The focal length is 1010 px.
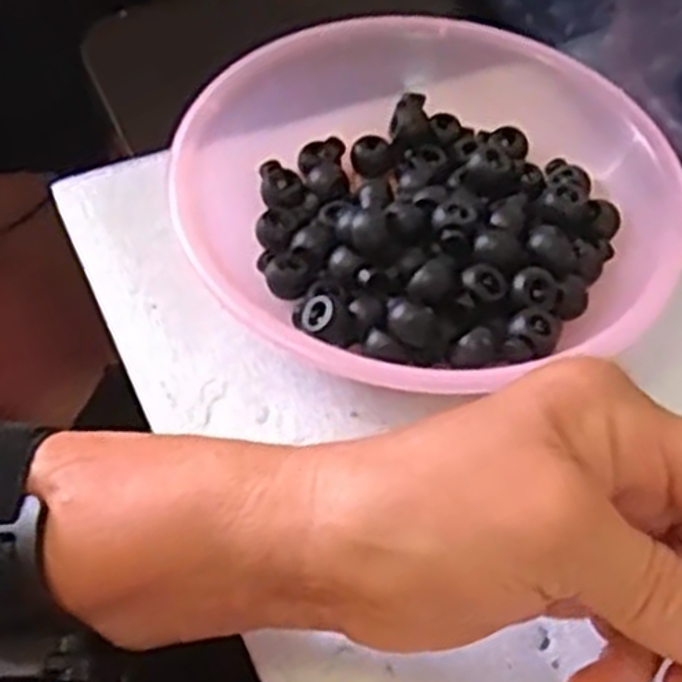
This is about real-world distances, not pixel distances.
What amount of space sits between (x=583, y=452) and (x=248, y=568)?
0.292 feet

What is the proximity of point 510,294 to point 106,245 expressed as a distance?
160 millimetres

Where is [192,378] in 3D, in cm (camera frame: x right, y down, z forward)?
(-5.4, 1.4, 36.9)

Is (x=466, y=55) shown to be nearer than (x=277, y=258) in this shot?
No

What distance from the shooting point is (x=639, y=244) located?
1.269 ft

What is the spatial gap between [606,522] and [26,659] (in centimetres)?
16.4

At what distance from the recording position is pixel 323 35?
16.98 inches

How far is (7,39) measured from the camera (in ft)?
2.717

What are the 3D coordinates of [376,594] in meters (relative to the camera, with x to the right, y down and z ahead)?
(0.009, 0.062, 0.243)

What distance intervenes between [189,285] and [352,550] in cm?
17.6

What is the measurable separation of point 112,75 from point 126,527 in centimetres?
31.6

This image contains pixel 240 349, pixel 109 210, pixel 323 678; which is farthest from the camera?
pixel 109 210

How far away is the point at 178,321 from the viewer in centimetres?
38.3

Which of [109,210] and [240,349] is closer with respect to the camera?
[240,349]

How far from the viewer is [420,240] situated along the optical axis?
1.253 feet

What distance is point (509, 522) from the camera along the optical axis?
8.88 inches

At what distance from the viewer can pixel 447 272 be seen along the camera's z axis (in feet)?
1.200

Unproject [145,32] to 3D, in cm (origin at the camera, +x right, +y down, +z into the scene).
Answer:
(-9.7, -15.2, 51.6)

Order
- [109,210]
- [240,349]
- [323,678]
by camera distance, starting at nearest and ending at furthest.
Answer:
[323,678]
[240,349]
[109,210]

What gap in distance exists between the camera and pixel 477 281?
1.188 feet

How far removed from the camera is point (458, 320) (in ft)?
1.172

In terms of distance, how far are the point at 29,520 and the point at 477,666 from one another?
14.0 centimetres

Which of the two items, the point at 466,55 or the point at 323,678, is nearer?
the point at 323,678
